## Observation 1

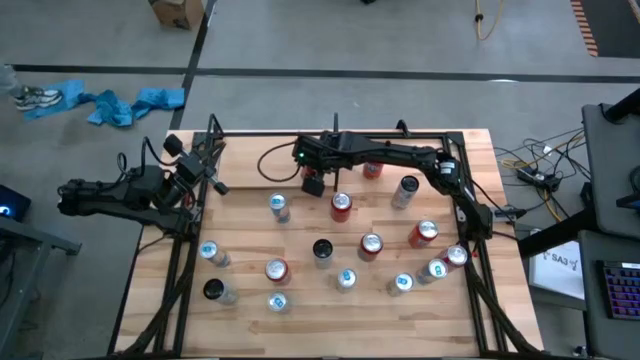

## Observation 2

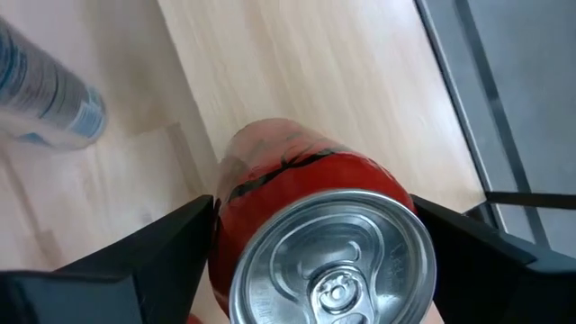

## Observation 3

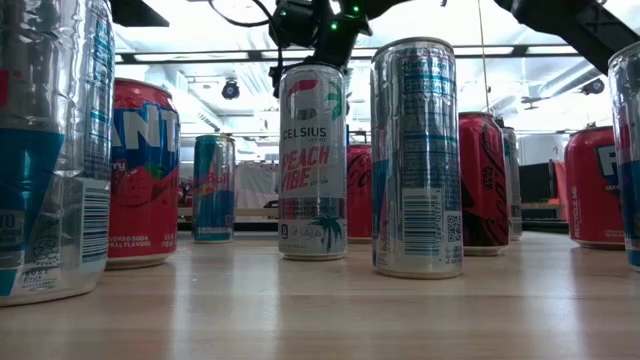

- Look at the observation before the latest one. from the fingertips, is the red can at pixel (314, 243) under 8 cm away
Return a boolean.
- True
